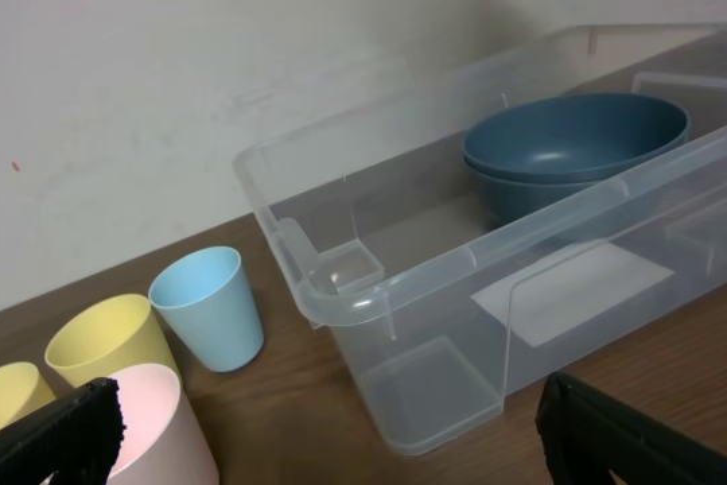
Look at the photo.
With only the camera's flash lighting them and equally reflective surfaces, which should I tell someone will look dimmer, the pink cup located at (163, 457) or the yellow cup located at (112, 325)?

The yellow cup.

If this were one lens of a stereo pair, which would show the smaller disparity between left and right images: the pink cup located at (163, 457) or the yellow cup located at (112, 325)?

The yellow cup.

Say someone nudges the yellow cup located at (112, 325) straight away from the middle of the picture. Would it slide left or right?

Left.

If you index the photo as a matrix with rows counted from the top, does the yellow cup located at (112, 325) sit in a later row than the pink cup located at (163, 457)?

No.

